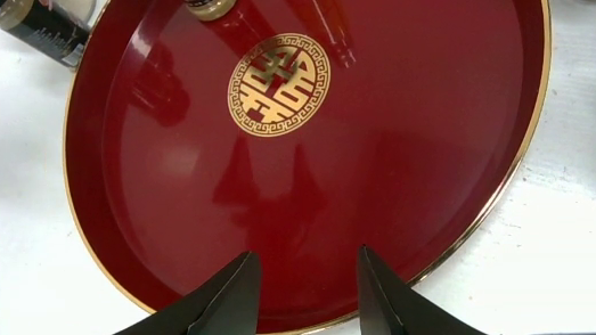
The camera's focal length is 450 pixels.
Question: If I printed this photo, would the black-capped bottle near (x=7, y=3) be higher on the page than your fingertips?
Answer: Yes

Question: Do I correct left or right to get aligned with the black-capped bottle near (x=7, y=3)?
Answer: Left

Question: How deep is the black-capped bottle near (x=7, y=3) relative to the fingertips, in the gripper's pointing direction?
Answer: 19.4 cm

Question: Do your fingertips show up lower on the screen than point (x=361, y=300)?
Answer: No

